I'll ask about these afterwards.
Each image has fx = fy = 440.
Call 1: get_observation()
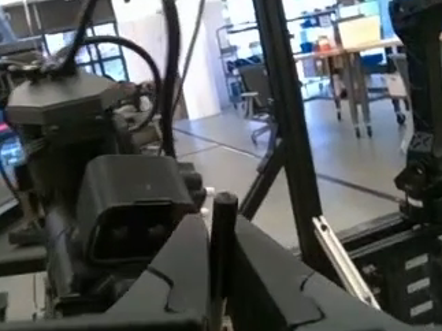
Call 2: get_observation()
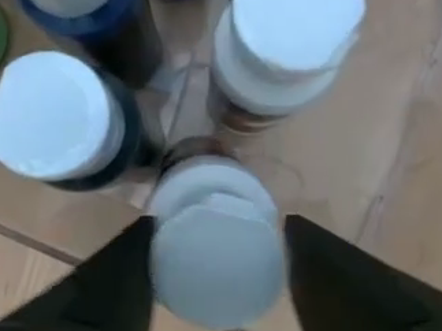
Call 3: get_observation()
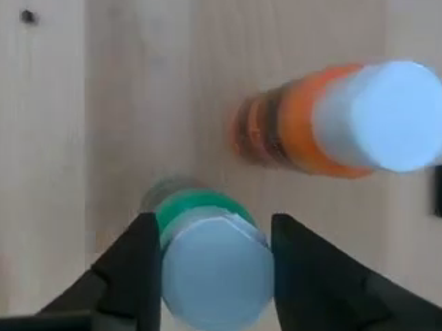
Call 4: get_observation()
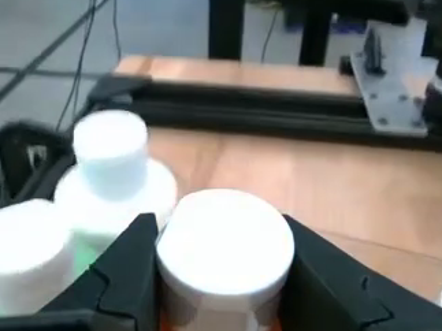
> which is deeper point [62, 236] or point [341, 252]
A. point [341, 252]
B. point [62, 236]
B
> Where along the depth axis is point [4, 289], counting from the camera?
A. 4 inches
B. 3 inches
A
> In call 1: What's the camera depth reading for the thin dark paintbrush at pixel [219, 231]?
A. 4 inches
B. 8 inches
A
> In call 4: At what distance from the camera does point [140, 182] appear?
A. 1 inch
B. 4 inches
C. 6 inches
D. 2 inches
C
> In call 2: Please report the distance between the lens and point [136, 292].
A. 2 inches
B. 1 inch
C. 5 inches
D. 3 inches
D
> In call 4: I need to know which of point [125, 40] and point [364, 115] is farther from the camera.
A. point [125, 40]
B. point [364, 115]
A
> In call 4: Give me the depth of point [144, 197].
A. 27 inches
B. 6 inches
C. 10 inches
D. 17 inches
B
